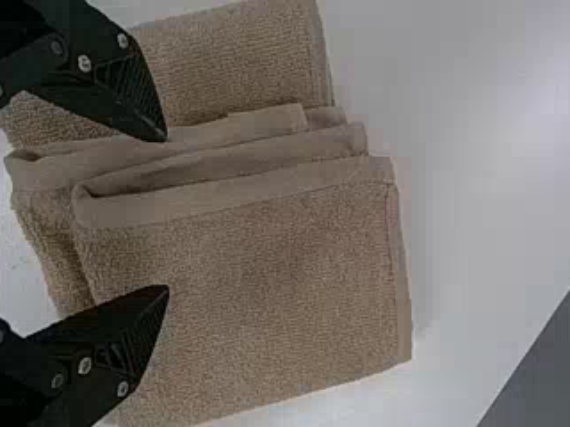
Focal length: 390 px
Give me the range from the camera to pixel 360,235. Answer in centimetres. 21.3 centimeters
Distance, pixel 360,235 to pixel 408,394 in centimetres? 14.5 centimeters
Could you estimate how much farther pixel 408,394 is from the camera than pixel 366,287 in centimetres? 6.1 centimeters
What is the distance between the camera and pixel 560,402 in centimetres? 127.9 centimeters
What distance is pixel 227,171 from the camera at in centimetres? 20.2 centimeters
